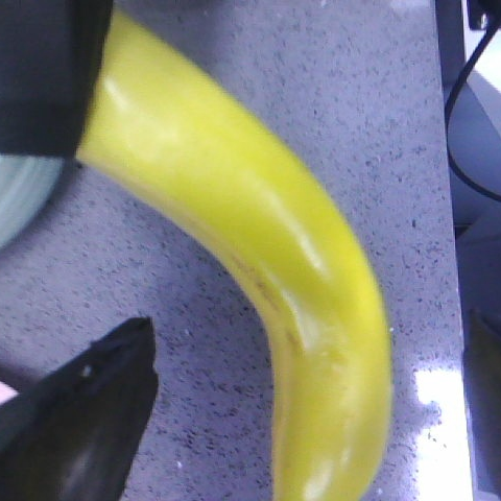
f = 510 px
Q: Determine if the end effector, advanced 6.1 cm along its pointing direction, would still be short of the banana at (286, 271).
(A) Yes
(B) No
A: (B) No
